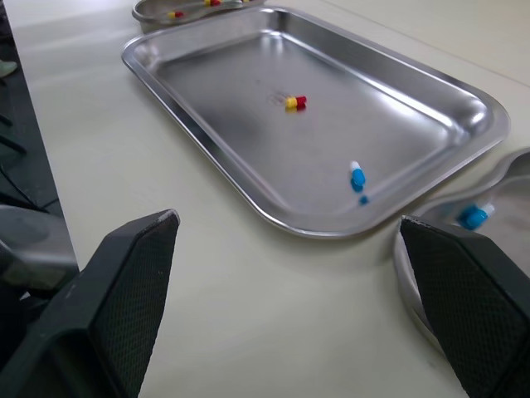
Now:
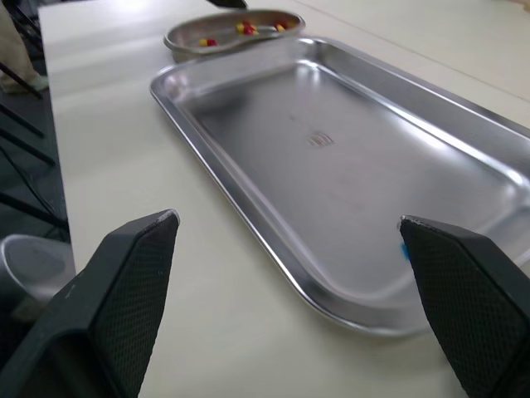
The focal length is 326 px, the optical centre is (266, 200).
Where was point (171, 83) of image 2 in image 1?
[142, 52]
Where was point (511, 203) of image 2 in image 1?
[444, 142]
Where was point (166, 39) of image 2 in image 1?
[134, 11]
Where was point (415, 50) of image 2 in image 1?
[373, 19]
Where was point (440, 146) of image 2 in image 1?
[389, 101]
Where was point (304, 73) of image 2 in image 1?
[268, 42]
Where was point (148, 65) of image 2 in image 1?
[118, 38]
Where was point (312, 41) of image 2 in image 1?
[274, 11]
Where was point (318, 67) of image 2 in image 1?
[282, 36]
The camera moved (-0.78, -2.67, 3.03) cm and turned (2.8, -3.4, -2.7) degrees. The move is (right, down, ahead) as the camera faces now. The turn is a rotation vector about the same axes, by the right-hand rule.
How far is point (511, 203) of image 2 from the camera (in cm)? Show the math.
In image 1: (444, 142)
Lens distortion: small
With the camera's turn undone = (444, 142) rotated by (-2.8, 3.4, 2.7) degrees = (471, 166)
Parallax in x = 471 - 511 = -40 px
Pixels from centre = 471 - 266 = 205 px
Depth = (focal length × move right - pixels from centre × move ahead) / parallax = (326 × (-0.78) - 205 × 3.03) / (-40) = (-254.28 - 621.15) / (-40) = -875.43 / (-40) = 21.9 cm
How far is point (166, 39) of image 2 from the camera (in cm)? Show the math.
In image 1: (134, 11)
Lens distortion: small
With the camera's turn undone = (134, 11) rotated by (-2.8, 3.4, 2.7) degrees = (167, 30)
Parallax in y = 30 - 39 = -9 px, too small to triangulate
Depth ≈ 37.5 cm
